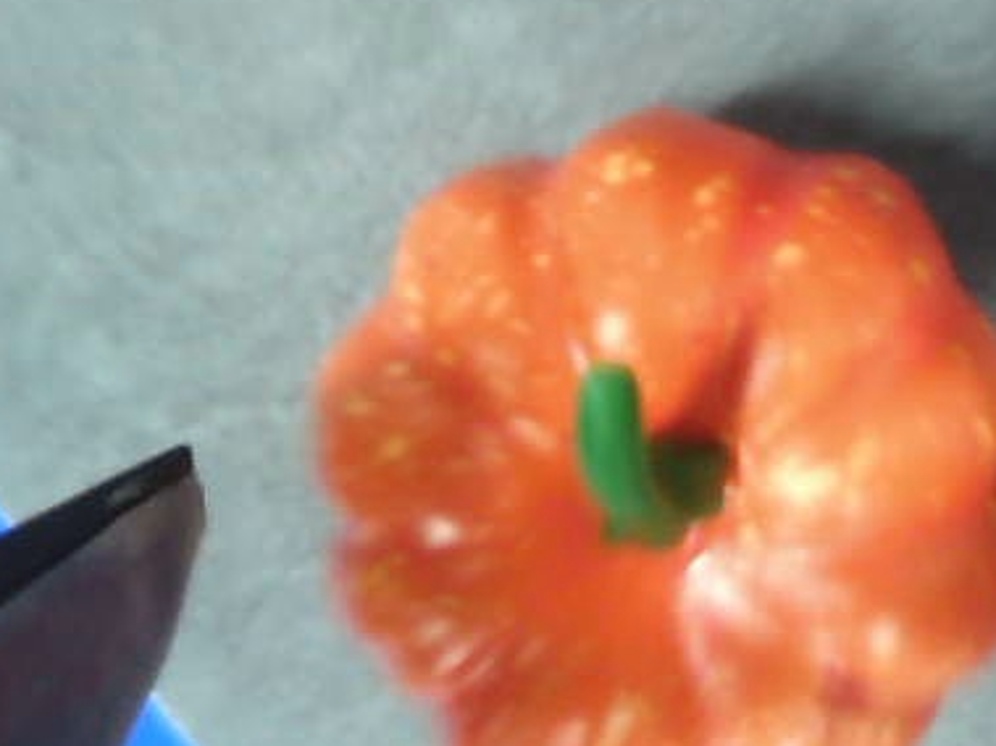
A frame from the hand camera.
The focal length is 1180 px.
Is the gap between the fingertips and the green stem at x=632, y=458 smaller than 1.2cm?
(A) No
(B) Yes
(A)
